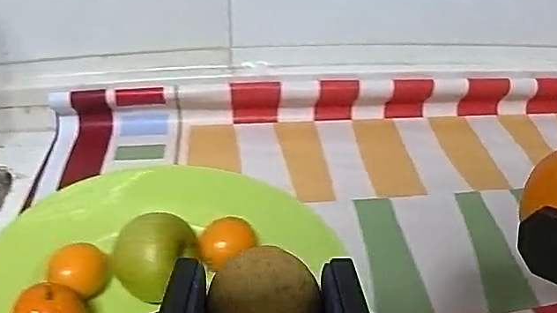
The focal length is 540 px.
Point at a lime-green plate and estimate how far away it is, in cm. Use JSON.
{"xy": [90, 212], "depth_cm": 34.3}
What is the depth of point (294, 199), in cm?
34.8
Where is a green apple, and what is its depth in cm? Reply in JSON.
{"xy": [148, 247], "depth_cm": 27.1}
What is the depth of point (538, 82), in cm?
46.2
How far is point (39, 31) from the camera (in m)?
0.430
